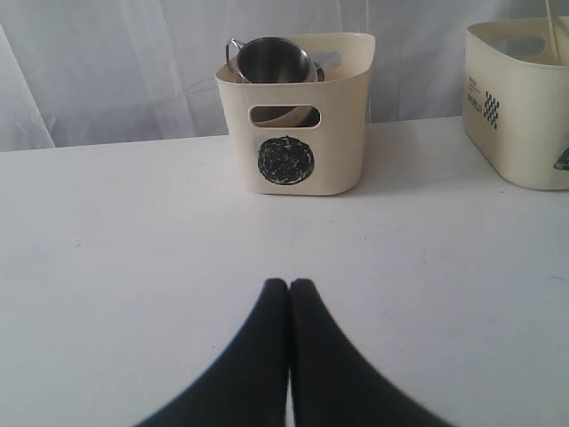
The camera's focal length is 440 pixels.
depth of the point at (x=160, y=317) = 37.5 centimeters
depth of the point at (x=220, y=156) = 65.8 centimeters
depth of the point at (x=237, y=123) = 48.8 centimeters
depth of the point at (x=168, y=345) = 34.6 centimeters
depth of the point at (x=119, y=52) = 73.5 centimeters
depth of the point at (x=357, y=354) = 7.9 centimeters
